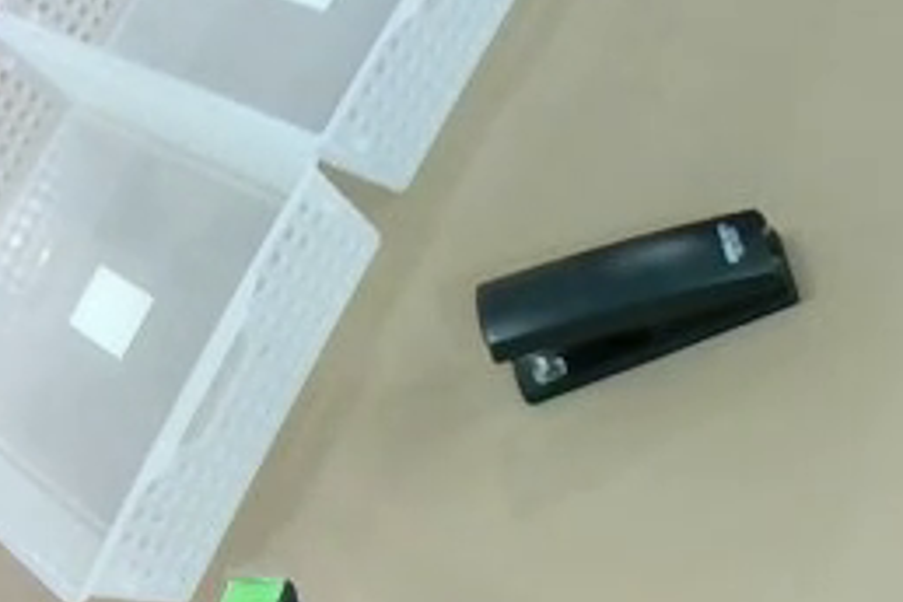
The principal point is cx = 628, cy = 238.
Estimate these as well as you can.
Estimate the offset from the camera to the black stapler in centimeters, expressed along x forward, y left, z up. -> 46.5, 1.3, -2.8
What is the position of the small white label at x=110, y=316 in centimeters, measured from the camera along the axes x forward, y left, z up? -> 61.8, 26.8, -4.0
